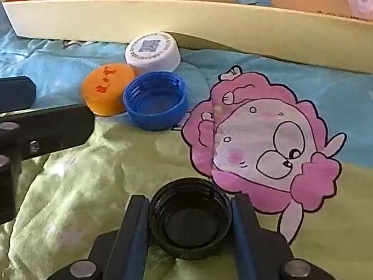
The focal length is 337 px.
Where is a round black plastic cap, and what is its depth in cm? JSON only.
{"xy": [190, 218], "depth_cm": 12.5}
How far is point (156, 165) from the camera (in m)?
0.144
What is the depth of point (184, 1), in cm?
17.3
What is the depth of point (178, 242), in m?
0.118
